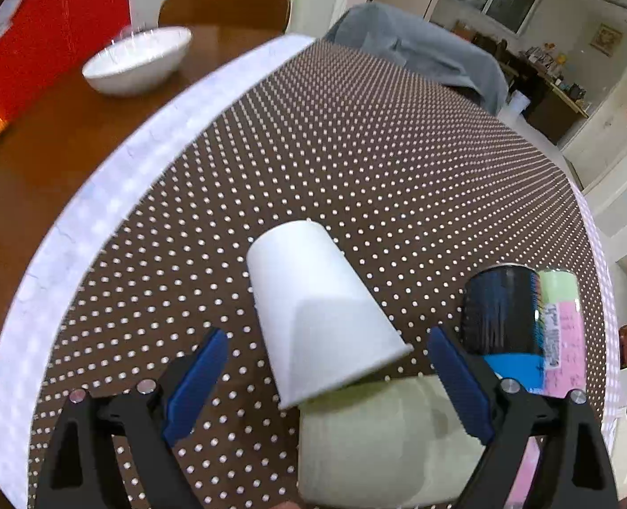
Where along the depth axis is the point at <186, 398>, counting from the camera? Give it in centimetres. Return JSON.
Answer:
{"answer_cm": 7.4}
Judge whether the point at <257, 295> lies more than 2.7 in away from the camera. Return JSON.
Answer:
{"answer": true}
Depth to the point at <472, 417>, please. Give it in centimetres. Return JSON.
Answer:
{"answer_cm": 6.4}
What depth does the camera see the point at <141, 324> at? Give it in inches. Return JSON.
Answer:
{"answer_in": 6.1}
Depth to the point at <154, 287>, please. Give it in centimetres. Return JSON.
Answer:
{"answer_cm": 16.8}
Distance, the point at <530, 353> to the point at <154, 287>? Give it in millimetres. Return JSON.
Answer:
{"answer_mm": 255}
